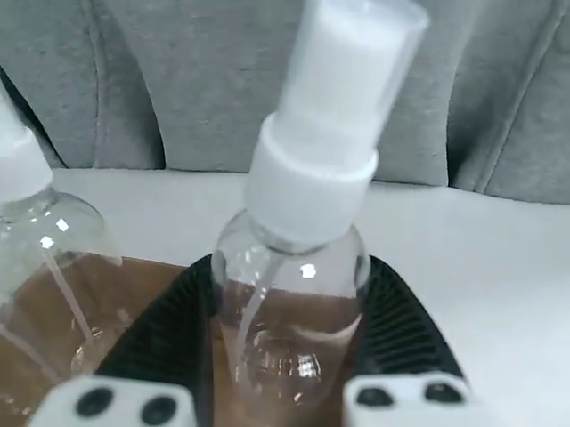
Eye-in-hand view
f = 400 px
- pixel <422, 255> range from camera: 10.6 inches
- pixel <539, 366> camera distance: 8.1 inches
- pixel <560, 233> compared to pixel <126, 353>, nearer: pixel <126, 353>
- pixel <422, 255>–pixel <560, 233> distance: 3.8 inches
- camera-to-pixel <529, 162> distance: 10.6 inches
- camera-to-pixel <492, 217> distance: 11.5 inches
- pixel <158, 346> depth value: 3.6 inches
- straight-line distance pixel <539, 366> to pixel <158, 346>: 8.0 inches
